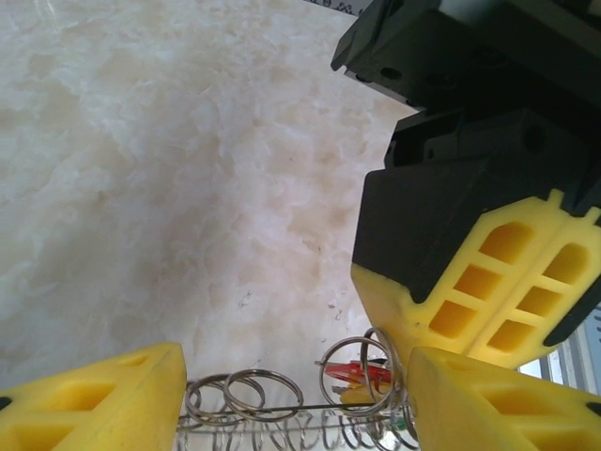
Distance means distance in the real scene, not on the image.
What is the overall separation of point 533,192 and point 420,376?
0.05 m

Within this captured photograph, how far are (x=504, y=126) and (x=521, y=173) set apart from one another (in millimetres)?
11

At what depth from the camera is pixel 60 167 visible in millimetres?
323

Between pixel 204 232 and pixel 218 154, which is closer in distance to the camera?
pixel 204 232

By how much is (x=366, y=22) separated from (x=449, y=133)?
0.123 feet

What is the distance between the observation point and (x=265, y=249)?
320 millimetres

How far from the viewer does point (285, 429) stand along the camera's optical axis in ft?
0.83

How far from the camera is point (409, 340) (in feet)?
0.31

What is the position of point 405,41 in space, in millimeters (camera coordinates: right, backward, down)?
(24, -78, -40)

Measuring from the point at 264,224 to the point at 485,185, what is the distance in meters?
0.26

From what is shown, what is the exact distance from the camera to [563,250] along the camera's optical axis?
0.09m

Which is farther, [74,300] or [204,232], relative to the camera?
[204,232]

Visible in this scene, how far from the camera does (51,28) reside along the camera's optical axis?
0.40 meters

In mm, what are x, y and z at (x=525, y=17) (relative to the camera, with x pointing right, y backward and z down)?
(44, -69, -40)

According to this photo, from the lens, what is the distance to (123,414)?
0.06 metres

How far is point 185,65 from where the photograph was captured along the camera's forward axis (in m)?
0.41

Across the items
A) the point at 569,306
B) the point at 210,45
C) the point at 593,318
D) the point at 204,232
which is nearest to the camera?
the point at 569,306
